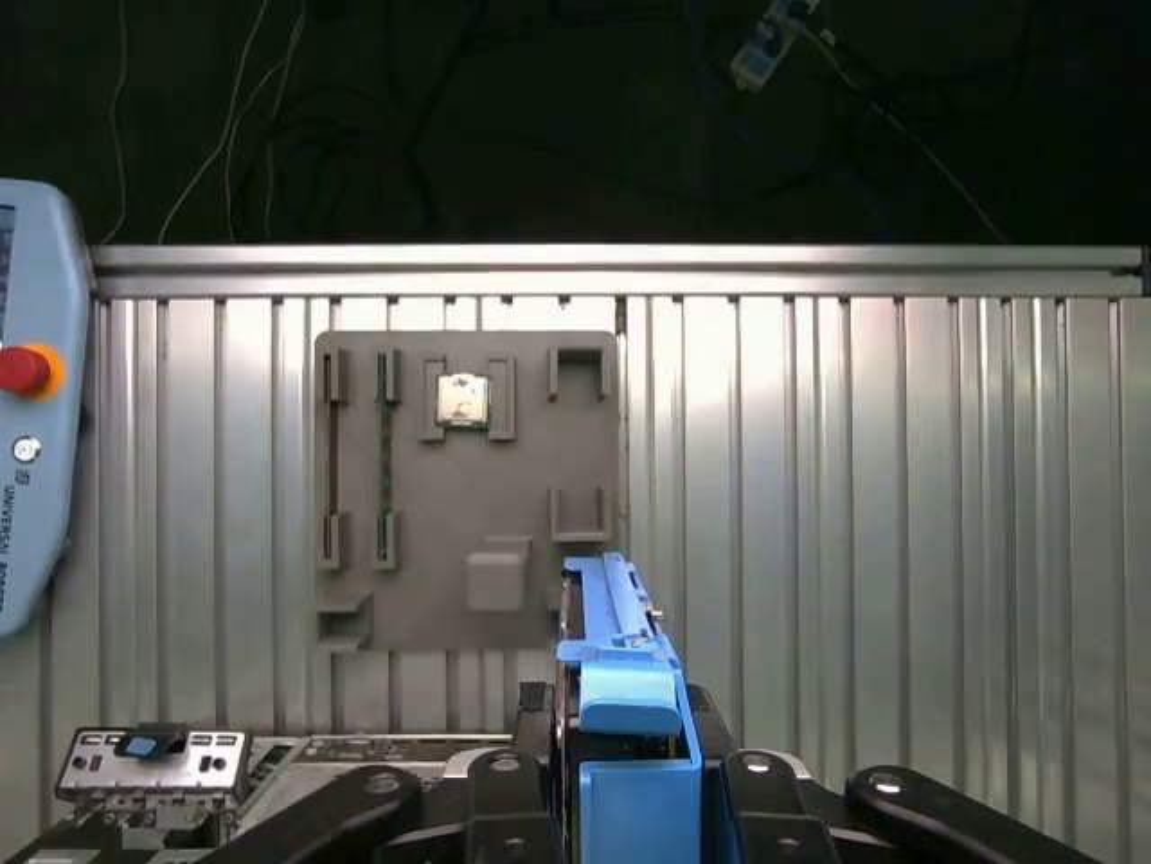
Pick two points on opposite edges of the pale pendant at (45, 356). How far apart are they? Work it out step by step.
Actual size ~ 25.6 cm
Opposite edges: (45, 186), (45, 585)
Size in pixels = 585 - 186 = 399 px
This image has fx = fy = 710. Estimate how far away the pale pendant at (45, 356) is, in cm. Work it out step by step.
Depth = focal length * actual size / size in pixels = 710 * 25.6 / 399 = 45.6 cm
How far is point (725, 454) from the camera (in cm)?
49.5
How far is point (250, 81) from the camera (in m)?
1.309
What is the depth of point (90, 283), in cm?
46.4
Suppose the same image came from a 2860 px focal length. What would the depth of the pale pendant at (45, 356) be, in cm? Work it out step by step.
Depth = focal length * actual size / size in pixels = 2860 * 25.6 / 399 = 183.5 cm
